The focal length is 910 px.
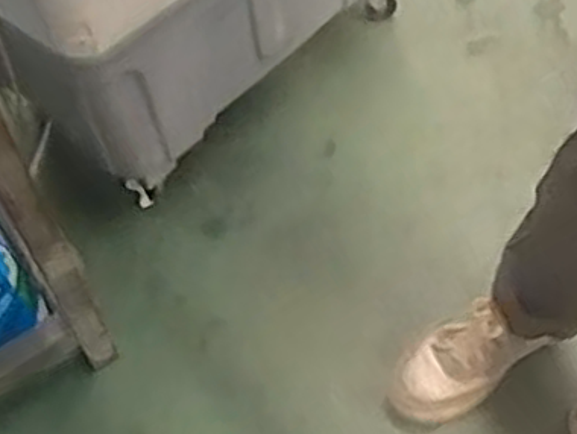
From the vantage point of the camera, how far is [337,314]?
3.729ft

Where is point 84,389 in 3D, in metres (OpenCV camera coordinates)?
(-0.247, 0.208, 1.088)

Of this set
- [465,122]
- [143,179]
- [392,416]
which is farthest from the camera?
[465,122]

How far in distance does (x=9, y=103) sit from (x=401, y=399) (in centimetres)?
65.2

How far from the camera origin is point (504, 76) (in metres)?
1.353

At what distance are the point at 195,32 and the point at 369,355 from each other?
43.0 cm

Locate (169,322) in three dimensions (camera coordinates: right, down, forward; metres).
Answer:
(-0.149, 0.132, 1.132)

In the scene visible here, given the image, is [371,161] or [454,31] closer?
[371,161]

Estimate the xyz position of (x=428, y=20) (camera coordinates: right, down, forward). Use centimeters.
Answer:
(21.2, -29.4, 142.1)

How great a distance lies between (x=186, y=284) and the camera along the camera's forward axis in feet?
3.802

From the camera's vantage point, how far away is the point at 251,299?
45.27 inches

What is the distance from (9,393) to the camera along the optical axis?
107.1cm

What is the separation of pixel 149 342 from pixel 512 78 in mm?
651

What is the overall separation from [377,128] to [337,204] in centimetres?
14.6

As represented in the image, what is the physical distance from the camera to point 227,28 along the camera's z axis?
1090 mm

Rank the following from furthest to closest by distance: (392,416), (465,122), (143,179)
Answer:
(465,122)
(143,179)
(392,416)

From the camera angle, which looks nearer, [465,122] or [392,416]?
[392,416]

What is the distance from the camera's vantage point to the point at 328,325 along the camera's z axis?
113.1 cm

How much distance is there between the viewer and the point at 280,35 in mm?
1202

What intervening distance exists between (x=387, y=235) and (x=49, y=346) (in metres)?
0.446

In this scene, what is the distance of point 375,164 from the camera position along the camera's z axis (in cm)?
125.4

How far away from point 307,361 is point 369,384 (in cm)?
8.2
